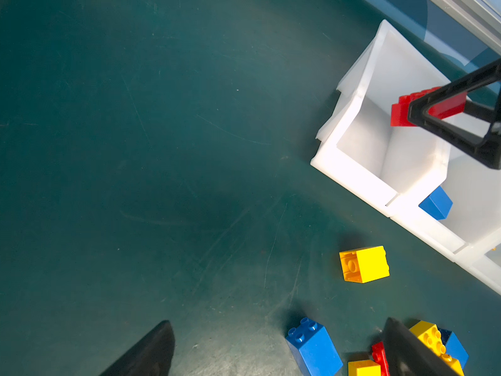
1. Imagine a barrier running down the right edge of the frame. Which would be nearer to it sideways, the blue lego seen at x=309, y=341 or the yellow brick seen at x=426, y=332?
The yellow brick
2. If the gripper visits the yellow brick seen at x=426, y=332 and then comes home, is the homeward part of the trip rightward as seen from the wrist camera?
No
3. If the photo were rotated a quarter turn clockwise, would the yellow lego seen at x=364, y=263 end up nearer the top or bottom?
Bottom
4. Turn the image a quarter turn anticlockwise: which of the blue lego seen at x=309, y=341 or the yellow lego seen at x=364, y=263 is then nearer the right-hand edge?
The blue lego
